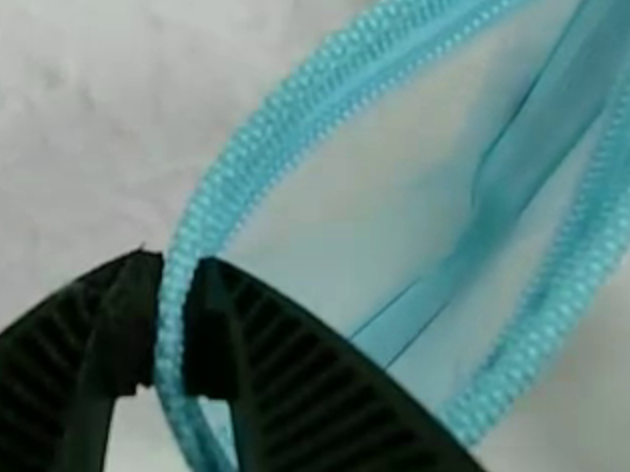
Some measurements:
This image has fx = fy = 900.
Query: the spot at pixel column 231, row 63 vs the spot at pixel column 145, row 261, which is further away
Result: The spot at pixel column 231, row 63.
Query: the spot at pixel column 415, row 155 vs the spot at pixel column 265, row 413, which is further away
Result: The spot at pixel column 415, row 155.
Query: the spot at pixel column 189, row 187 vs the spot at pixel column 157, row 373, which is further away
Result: The spot at pixel column 189, row 187.
